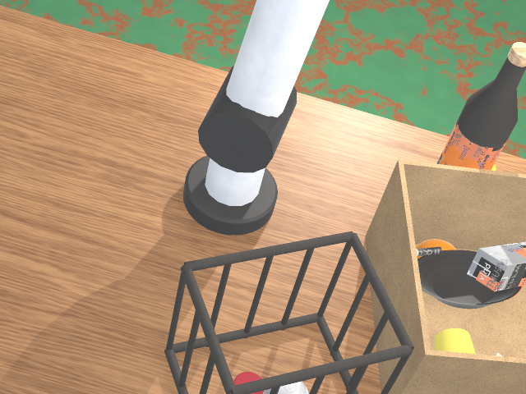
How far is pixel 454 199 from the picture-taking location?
1332 millimetres

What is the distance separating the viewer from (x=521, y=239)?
140.2 centimetres

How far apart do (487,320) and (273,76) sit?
477 mm

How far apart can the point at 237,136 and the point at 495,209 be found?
39.3cm

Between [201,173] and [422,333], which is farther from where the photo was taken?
[201,173]

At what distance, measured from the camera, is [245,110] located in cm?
120.3

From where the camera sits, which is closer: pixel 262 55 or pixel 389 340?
pixel 262 55

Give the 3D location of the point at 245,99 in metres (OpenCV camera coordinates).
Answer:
(-0.022, -0.122, 1.197)

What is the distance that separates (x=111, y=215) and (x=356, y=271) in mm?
355

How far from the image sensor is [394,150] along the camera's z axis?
1.53 m

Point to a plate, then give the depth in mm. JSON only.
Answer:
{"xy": [455, 282], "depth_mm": 1271}

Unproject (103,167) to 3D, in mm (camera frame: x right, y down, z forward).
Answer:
(-234, -44, 1399)

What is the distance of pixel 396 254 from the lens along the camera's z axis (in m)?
1.24

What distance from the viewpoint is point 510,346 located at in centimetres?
132.0

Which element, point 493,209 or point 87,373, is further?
point 493,209

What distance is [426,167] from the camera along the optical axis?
1279 mm

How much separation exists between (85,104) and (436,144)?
0.56 meters

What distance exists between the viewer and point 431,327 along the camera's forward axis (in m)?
1.32
